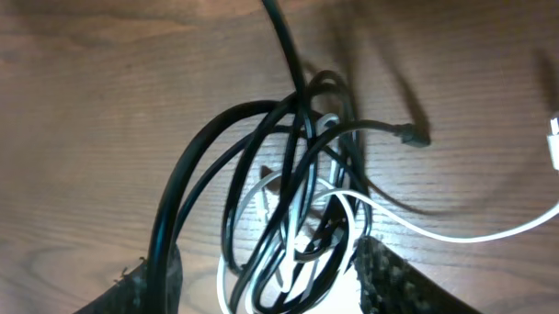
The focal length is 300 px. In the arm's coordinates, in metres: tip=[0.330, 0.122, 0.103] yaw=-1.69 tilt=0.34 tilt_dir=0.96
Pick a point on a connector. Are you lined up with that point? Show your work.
Connector: at (553, 137)
Spot straight below the gripper: (296, 204)
Offset right in the picture ≈ 0.123 m
Offset up in the picture ≈ 0.032 m
Picture right, in the arm's axes = (cos(yaw), sin(yaw)) = (cos(-1.69), sin(-1.69)) = (-0.119, -0.993)
Picture up, in the arm's axes = (-sin(yaw), cos(yaw)) = (0.993, -0.119)
Move = offset right · picture right + offset up · picture up = 0.123 · (-0.119, -0.993) + 0.032 · (0.993, -0.119) = (0.017, -0.126) m
Target = tip + move = (0.330, 0.122) + (0.017, -0.126) = (0.347, -0.004) m
Distance to move = √(0.017² + (-0.126)²) = 0.127 m
Lined up (within 0.02 m)? 0.127 ≥ 0.02, so no
